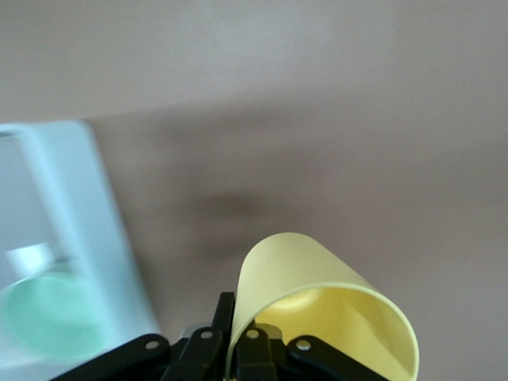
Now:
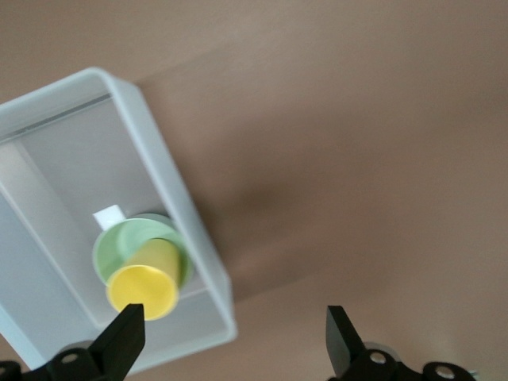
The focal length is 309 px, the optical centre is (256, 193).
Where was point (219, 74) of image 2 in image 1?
[187, 131]
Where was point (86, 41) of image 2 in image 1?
[29, 59]
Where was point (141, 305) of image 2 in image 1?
on the gripper
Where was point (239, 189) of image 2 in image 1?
[188, 255]
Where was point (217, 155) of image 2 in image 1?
[170, 217]
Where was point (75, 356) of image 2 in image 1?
on the gripper
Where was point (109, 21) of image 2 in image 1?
[63, 42]
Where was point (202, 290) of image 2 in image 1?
hidden
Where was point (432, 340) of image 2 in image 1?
out of view
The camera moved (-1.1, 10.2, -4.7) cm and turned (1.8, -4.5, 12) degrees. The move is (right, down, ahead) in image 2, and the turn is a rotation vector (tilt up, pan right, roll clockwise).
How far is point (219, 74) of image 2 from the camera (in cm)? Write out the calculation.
In image 1: (187, 131)
Lens distortion: small
Corrected for the turn = (187, 131) rotated by (-1.8, 4.5, -12) degrees = (202, 155)
Disparity in y = 155 - 74 = 81 px
Pixels from centre = 155 - 193 = -38 px
Depth = (focal length * move down - pixels from centre * move ahead) / disparity = (309 * 10.2 - (-38) * (-4.7)) / 81 = (3151.8 - 178.6) / 81 = 2973.2 / 81 = 36.7 cm
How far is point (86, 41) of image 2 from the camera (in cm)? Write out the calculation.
In image 1: (29, 59)
Lens distortion: small
Corrected for the turn = (29, 59) rotated by (-1.8, 4.5, -12) degrees = (46, 121)
Disparity in y = 121 - 41 = 80 px
Pixels from centre = 121 - 193 = -72 px
Depth = (focal length * move down - pixels from centre * move ahead) / disparity = (309 * 10.2 - (-72) * (-4.7)) / 80 = (3151.8 - 338.4) / 80 = 2813.4 / 80 = 35.2 cm
